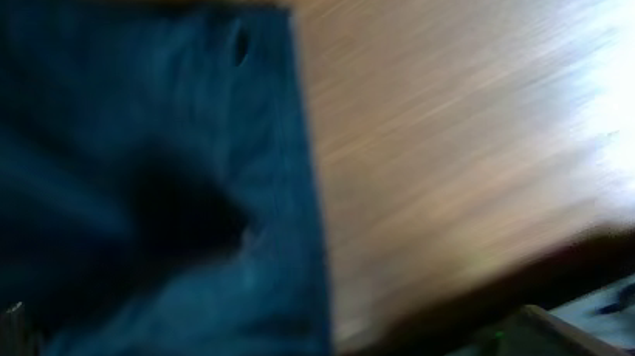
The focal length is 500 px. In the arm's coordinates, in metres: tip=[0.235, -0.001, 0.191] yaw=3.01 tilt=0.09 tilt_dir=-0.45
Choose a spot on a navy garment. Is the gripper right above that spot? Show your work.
Navy garment: pixel (47, 160)
Where the gripper would land: (301, 65)
Offset right in the image ~ -0.158 m
Offset up in the image ~ -0.063 m
Image right, in the arm's axes = (cos(yaw), sin(yaw)) = (cos(3.01), sin(3.01)) = (-0.991, 0.131)
Image up, in the arm's axes = (-sin(yaw), cos(yaw)) = (-0.131, -0.991)
Move = offset right * image right + offset up * image up = -0.158 * (-0.991, 0.131) + (-0.063) * (-0.131, -0.991) = (0.165, 0.042) m
Target = tip + move = (0.235, -0.001) + (0.165, 0.042) = (0.400, 0.041) m
Distance to move = sqrt(0.165**2 + 0.042**2) = 0.170 m
Lined up (within 0.02 m)? 0.170 >= 0.02, so no
